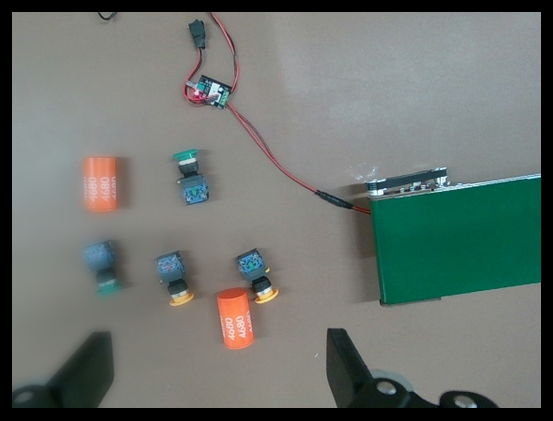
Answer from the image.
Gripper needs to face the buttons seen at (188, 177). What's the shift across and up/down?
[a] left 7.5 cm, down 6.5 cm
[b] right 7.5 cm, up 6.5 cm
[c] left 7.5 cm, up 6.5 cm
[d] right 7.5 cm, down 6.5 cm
c
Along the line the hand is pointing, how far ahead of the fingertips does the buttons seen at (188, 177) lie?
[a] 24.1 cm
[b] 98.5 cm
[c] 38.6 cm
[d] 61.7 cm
c
